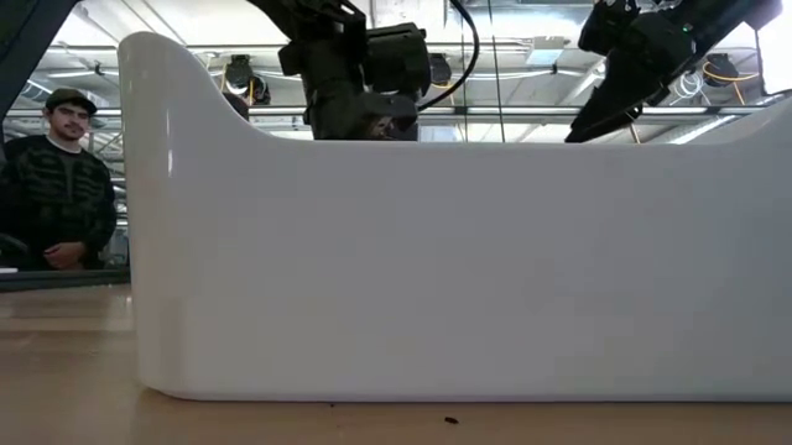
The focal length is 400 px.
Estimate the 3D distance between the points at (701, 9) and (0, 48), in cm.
66.2
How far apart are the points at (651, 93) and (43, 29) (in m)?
0.595
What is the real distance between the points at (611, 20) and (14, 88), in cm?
60.1
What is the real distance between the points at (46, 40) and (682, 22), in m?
0.634
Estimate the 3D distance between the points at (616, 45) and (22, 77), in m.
0.612
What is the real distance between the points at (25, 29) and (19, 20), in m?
0.008
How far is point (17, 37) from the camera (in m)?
0.384
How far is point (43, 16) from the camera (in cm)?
39.9
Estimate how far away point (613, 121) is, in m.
0.455
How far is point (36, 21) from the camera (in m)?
0.395
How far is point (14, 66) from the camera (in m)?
0.392
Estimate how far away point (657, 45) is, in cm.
33.6
